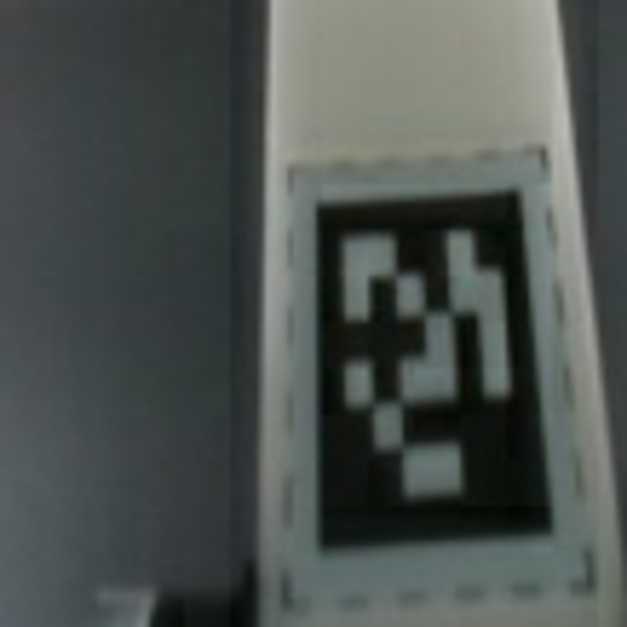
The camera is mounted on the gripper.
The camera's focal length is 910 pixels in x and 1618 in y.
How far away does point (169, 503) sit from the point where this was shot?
About 39.6 cm.
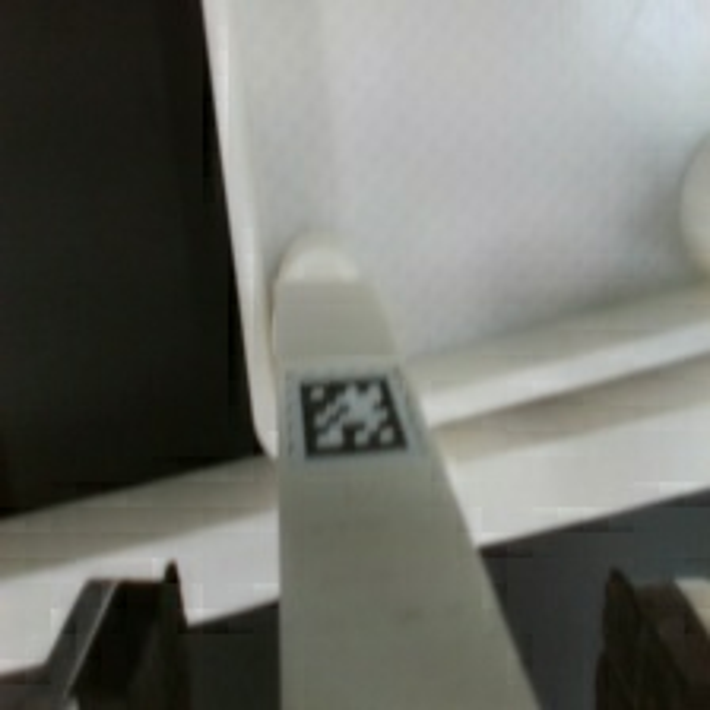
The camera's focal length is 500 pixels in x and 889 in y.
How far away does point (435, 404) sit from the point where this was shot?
About 18.7 cm.
